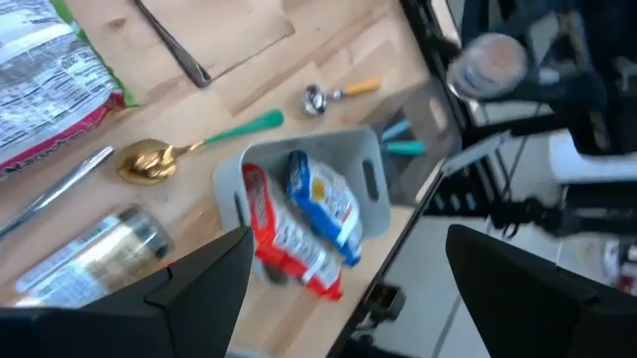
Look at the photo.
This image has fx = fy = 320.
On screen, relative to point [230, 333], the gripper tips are higher.
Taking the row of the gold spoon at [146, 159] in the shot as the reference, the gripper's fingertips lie below it.
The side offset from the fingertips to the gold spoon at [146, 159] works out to 6 inches left.
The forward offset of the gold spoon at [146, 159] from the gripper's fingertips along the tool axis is 7 inches.
